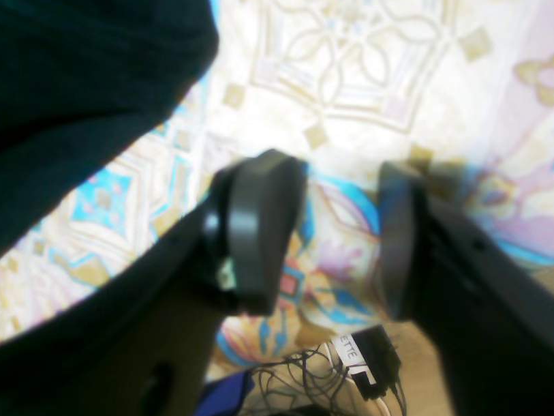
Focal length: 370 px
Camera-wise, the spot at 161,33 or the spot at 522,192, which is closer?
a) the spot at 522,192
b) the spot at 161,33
a
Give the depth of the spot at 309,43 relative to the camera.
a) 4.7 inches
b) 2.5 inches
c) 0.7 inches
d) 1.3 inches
a
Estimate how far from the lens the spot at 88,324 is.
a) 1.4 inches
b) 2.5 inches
b
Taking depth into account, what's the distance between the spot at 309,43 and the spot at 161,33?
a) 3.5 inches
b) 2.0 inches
b
